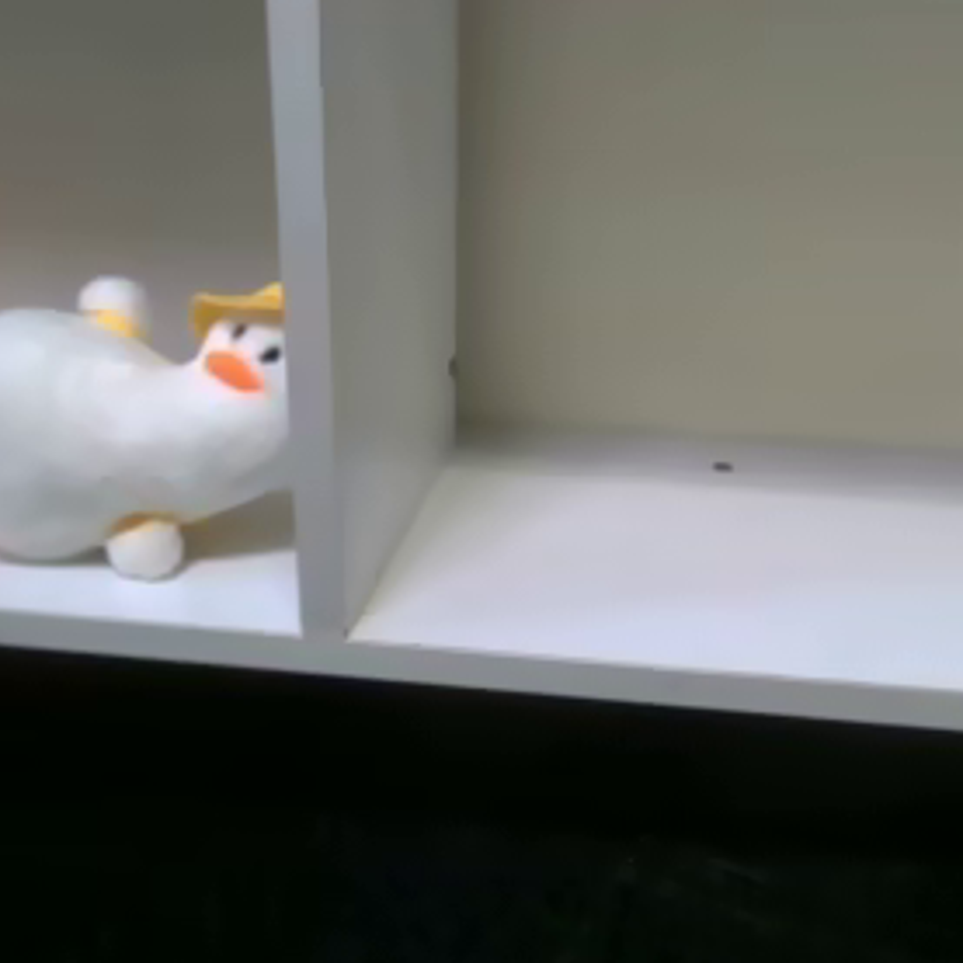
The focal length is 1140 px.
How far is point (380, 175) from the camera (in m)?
0.321
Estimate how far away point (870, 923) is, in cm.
35.1
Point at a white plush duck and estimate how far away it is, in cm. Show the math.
Pixel: (106, 443)
Edge pixels: (27, 556), (37, 309)
Size in the image = sqrt((37 - 27)^2 + (556 - 309)^2) = 247 px
True size: about 7.4 cm
Distance from the camera = focal length * true size / size in the image = 1140 * 7.4 / 247 = 34.2 cm
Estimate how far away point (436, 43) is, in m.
0.378
